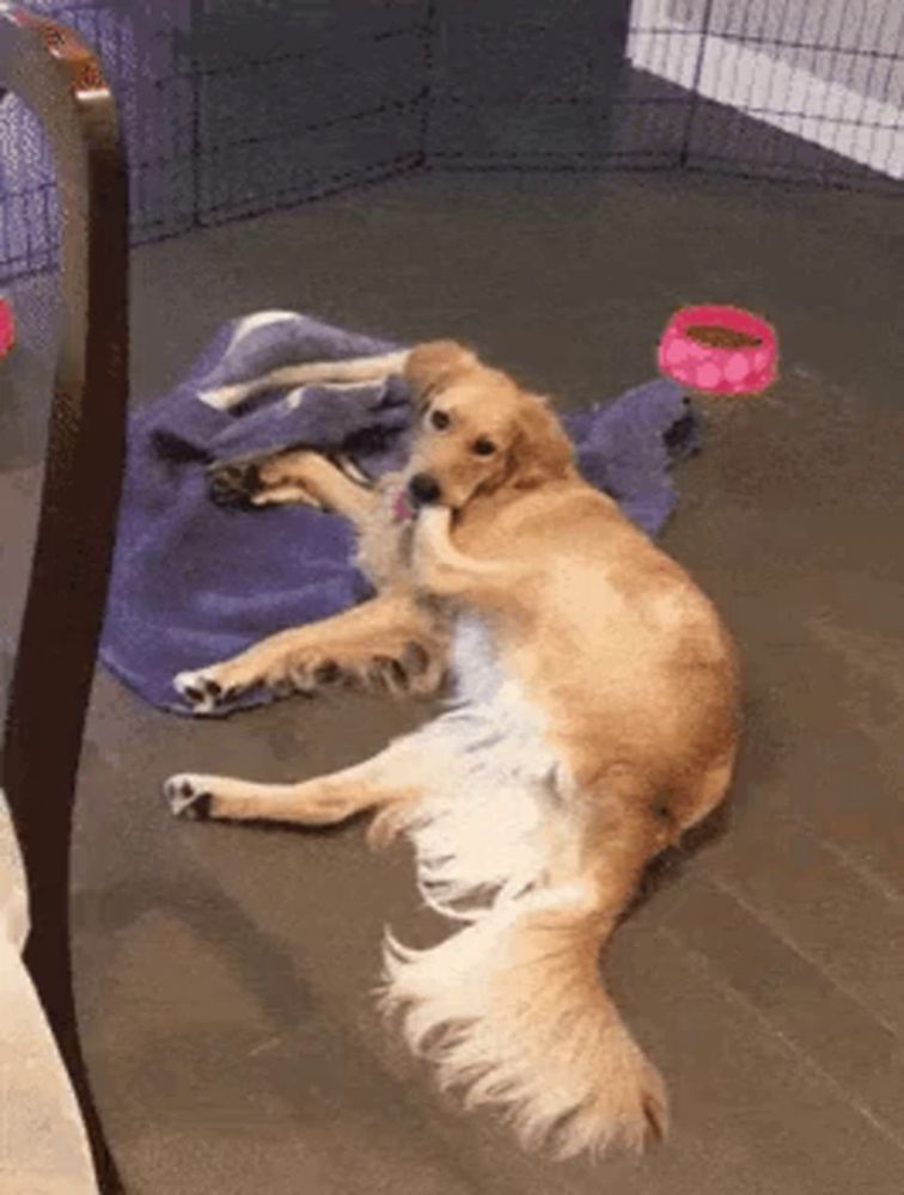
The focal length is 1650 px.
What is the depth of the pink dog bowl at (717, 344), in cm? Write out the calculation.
Endpoints: (657, 349), (779, 349)
Physical size: about 18.7 cm
Size in the image = 779 - 657 = 122 px
Depth = focal length * physical size / size in the image = 1650 * 18.7 / 122 = 252.9 cm
